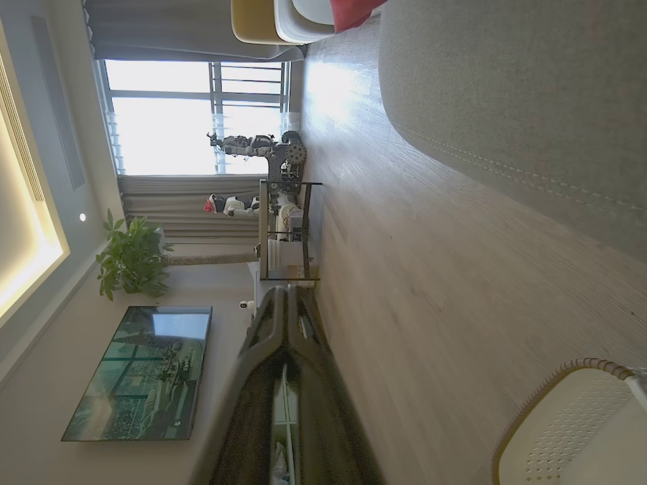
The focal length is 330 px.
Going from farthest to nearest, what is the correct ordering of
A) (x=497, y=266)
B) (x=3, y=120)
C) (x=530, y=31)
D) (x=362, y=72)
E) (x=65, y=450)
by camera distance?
(x=3, y=120) > (x=65, y=450) > (x=362, y=72) > (x=497, y=266) > (x=530, y=31)

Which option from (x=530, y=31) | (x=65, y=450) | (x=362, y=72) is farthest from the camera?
(x=65, y=450)

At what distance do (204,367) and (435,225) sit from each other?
2095mm

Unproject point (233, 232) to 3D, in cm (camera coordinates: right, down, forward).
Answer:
(-109.0, -12.2, 395.7)

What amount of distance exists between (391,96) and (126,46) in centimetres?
393.2

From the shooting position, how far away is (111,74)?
11.488 feet

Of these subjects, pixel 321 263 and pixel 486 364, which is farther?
pixel 321 263

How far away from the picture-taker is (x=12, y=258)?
2703 millimetres

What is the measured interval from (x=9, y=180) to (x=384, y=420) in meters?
3.617

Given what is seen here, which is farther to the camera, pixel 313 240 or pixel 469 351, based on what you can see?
pixel 313 240

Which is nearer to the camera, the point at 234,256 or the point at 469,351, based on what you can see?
the point at 469,351

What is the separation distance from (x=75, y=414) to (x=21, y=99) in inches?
108.72

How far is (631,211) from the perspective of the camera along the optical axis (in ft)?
0.649

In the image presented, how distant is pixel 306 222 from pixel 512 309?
1.999 m

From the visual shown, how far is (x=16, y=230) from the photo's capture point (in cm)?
276.5

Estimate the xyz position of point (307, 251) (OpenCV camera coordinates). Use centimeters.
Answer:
(-12.8, 7.4, 261.3)

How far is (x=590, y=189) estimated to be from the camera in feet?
0.725

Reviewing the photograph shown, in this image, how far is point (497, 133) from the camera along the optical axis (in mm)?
281

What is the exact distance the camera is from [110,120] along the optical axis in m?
3.656

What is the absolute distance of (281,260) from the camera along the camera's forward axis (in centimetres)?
256.1

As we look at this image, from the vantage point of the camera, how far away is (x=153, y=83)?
11.778ft

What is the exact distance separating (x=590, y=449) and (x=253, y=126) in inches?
152.13

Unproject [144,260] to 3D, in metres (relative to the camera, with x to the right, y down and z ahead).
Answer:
(-1.786, 0.182, 3.161)
